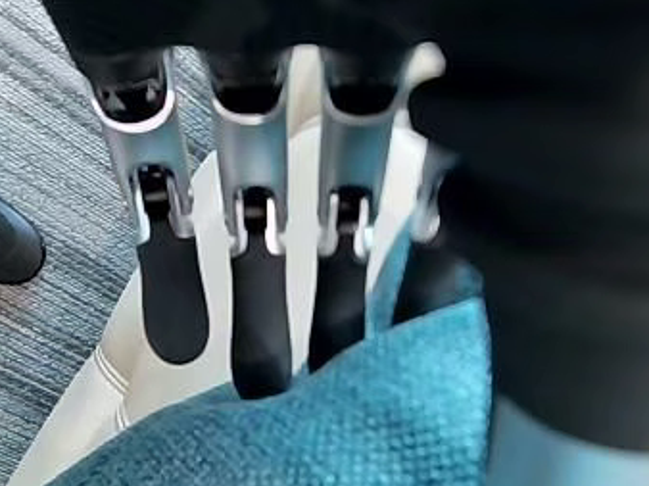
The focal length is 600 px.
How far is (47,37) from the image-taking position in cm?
53.9

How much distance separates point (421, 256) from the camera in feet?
0.409

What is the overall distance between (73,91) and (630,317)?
0.571m

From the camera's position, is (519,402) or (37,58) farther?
(37,58)

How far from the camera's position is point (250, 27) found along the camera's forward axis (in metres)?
0.074

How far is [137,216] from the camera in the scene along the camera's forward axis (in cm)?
13.7

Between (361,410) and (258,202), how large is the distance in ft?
0.206

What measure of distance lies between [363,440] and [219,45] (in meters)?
0.064

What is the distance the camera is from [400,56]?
85 millimetres

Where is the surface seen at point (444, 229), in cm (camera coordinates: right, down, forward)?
(1.2, -0.1, 6.0)

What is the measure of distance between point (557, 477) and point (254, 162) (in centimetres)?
10.0

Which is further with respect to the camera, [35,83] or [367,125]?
[35,83]

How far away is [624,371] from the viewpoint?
2.00 inches

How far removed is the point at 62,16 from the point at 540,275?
0.065 meters

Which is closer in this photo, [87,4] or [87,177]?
[87,4]

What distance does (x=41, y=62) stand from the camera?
21.26 inches

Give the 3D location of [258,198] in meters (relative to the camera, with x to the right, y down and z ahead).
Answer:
(-0.016, -0.010, 0.147)

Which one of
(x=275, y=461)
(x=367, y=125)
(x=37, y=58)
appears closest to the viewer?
(x=275, y=461)

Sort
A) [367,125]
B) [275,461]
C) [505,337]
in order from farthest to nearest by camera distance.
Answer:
[367,125]
[275,461]
[505,337]

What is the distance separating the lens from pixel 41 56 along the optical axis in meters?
0.539

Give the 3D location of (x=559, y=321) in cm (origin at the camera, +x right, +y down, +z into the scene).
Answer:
(2.1, 0.7, 5.1)

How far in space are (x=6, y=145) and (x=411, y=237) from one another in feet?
1.645

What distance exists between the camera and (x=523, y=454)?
0.062 metres
